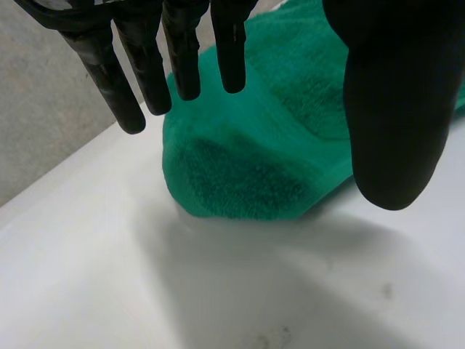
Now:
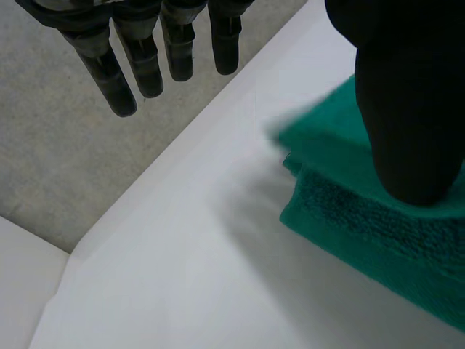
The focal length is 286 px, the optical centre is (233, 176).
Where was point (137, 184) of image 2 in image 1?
[66, 162]
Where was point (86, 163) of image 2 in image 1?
[3, 132]
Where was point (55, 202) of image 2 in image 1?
out of view
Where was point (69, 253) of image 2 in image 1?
out of view
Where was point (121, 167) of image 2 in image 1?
[48, 144]
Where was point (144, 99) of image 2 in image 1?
[87, 75]
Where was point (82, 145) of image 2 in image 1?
[2, 110]
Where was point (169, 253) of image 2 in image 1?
[129, 195]
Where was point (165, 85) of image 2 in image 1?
hidden
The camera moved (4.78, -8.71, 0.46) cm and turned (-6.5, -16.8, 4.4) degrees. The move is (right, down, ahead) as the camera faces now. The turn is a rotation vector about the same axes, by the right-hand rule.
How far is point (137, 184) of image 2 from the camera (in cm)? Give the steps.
In image 1: (66, 162)
Lens distortion: small
With the camera's turn undone = (66, 162) rotated by (6.5, 16.8, -4.4) degrees = (162, 141)
Disparity in y = 141 - 184 = -43 px
Pixels from centre = 141 - 176 = -35 px
Depth = (focal length * move down - pixels from centre * move ahead) / disparity = (286 * (-8.71) - (-35) * 0.46) / (-43) = (-2491.06 - (-16.1)) / (-43) = -2474.96 / (-43) = 57.6 cm
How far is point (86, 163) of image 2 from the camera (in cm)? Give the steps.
In image 1: (3, 132)
Lens distortion: small
With the camera's turn undone = (3, 132) rotated by (6.5, 16.8, -4.4) degrees = (111, 120)
Disparity in y = 120 - 163 = -43 px
Pixels from centre = 120 - 176 = -56 px
Depth = (focal length * move down - pixels from centre * move ahead) / disparity = (286 * (-8.71) - (-56) * 0.46) / (-43) = (-2491.06 - (-25.76)) / (-43) = -2465.3 / (-43) = 57.3 cm
